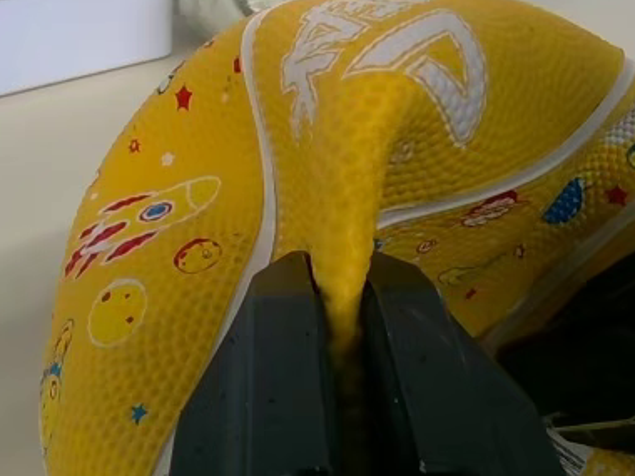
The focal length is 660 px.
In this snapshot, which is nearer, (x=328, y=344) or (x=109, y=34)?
(x=328, y=344)

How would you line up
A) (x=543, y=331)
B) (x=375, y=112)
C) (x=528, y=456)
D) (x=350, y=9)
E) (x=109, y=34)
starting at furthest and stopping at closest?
1. (x=109, y=34)
2. (x=543, y=331)
3. (x=350, y=9)
4. (x=375, y=112)
5. (x=528, y=456)

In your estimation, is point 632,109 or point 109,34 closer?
point 632,109

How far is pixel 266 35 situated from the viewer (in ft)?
0.388

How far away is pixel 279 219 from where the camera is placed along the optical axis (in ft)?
0.343

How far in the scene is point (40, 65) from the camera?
353 mm

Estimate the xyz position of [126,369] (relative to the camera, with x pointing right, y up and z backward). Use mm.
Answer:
(-30, -21, -103)

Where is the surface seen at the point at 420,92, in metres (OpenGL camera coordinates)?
(0.014, 0.020, -0.092)

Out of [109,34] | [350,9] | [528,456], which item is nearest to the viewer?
[528,456]

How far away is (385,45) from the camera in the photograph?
9.4 centimetres

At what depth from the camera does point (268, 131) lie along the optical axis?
0.374 feet

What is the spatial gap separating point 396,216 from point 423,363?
1.53 inches

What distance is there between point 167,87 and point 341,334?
0.271 ft

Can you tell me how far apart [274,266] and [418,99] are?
0.030 metres

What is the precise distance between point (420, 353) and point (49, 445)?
7.1 centimetres

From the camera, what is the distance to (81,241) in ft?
0.439

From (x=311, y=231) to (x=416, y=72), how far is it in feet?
0.087

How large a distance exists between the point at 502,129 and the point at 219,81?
0.178ft

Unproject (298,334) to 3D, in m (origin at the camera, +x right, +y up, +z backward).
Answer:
(-0.002, -0.010, -0.071)

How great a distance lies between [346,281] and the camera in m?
0.083

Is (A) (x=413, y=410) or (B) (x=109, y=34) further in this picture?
(B) (x=109, y=34)

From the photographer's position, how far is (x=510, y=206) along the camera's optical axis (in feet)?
0.389

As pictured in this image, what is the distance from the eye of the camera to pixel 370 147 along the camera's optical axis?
86 mm
